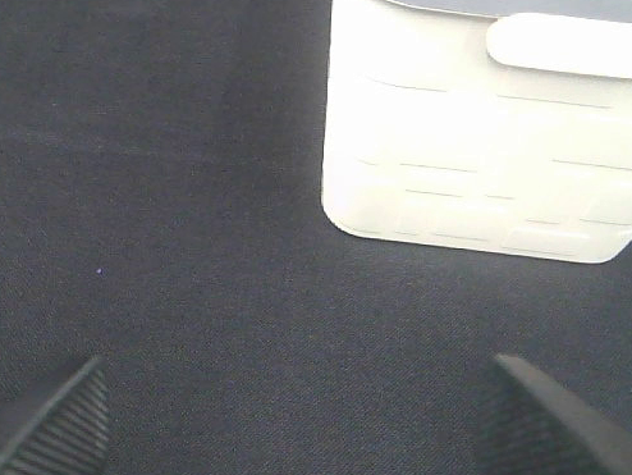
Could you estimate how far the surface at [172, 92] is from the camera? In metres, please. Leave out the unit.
0.523

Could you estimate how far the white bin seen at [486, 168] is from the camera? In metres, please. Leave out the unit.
0.375

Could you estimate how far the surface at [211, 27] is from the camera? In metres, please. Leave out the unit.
0.582

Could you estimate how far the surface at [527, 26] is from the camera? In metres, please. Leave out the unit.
0.291

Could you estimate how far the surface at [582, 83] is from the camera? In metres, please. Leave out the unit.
0.319

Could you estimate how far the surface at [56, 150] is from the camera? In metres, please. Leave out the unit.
0.473

